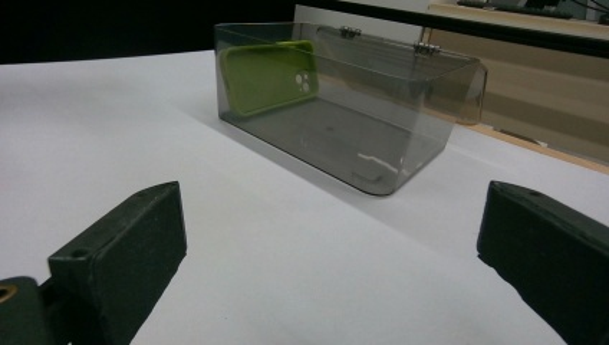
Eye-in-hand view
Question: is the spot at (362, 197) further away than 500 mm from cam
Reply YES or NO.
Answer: NO

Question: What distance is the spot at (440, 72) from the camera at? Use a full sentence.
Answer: The camera is separated from the spot at (440, 72) by 342 mm.

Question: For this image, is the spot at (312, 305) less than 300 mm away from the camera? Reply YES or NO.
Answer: YES

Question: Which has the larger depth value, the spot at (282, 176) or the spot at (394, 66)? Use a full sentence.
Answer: Ranking the spot at (282, 176) and the spot at (394, 66) by depth, the farther comes out as the spot at (394, 66).

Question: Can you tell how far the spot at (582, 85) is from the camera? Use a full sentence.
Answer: The estimated depth of the spot at (582, 85) from the camera is 1084 mm.

